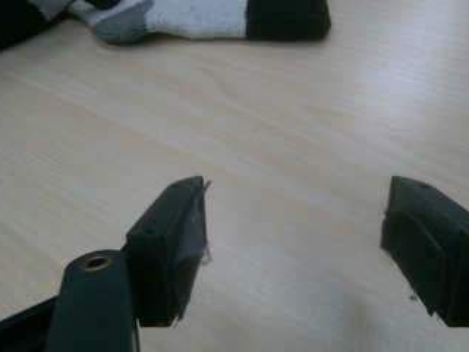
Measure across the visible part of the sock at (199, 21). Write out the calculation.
Physical size ~ 20.8 cm
Edges: (85, 21), (330, 21)
Size in the image = 330 - 85 = 245 px
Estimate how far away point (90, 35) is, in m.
0.273
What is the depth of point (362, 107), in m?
0.197
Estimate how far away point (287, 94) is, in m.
0.208
